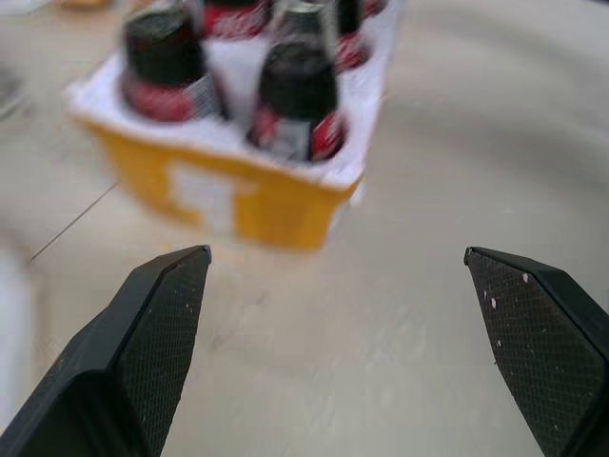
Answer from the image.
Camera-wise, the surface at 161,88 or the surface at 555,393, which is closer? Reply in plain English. the surface at 555,393
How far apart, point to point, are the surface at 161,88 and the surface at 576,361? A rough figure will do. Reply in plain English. roughly 0.22 meters
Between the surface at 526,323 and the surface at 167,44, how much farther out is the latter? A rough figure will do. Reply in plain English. The surface at 167,44 is 0.12 meters farther back.
